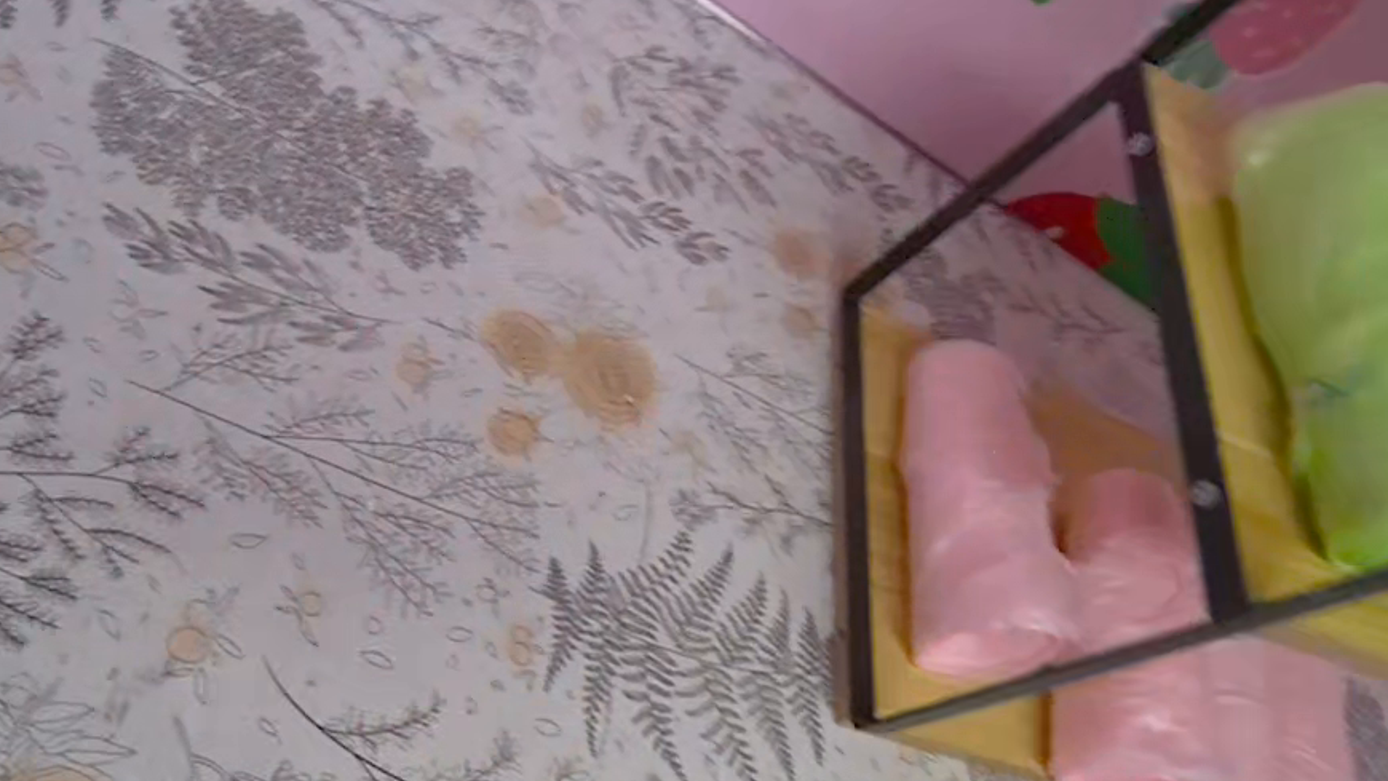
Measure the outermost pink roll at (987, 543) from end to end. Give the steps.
Real size ≈ 13.9 cm
Endpoints: (974, 340), (997, 678)
Size in the image = √((997 - 974)² + (678 - 340)²) = 339 px
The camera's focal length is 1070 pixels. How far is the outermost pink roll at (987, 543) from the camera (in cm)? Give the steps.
Depth = focal length × real size / size in the image = 1070 × 13.9 / 339 = 43.9 cm
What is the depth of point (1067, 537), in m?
0.49
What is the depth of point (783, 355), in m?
0.50
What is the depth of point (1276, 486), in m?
0.32
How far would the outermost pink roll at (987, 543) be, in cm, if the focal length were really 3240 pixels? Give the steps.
Depth = focal length × real size / size in the image = 3240 × 13.9 / 339 = 132.8 cm
